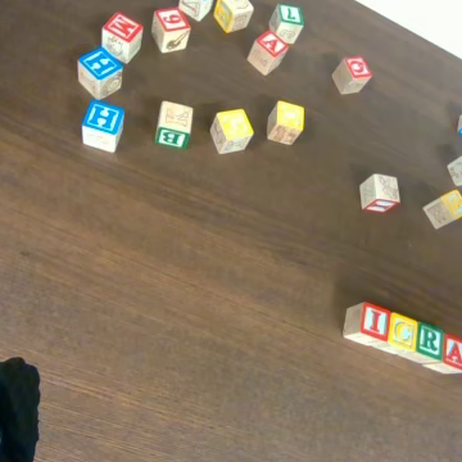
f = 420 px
1. Where along the depth axis is the block at pixel <231, 130>, counting from the camera in cm? No need to be exact. Answer in a sentence.
Along the camera's viewing axis, the block at pixel <231, 130> is 41 cm out.
2. Lateral offset direction of the block at pixel <231, 130> relative to the TCP: left or right? Answer in a sentence.
The lateral correction needed for the block at pixel <231, 130> is to the left.
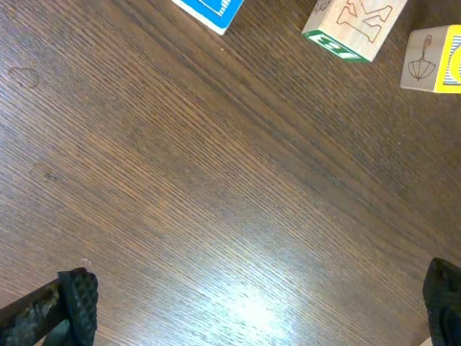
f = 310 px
3. Where along the depth axis is the block at pixel <454, 52>, counting from the camera in cm? No need to be exact. Answer in a sentence.
Along the camera's viewing axis, the block at pixel <454, 52> is 14 cm out.
4. Lateral offset direction of the block at pixel <454, 52> relative to the TCP: left or right? Answer in a sentence.
The lateral correction needed for the block at pixel <454, 52> is to the right.
